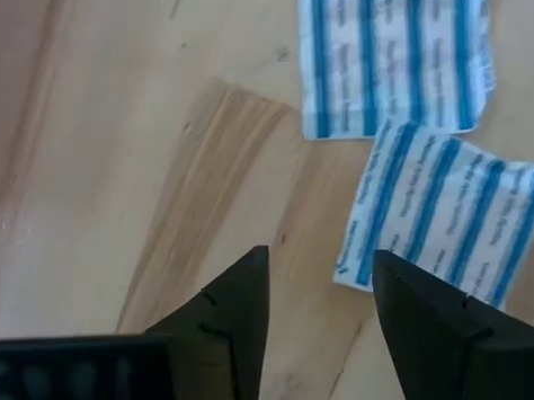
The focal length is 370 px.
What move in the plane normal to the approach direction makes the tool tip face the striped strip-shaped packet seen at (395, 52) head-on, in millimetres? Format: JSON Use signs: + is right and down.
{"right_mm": 24, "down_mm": -60}
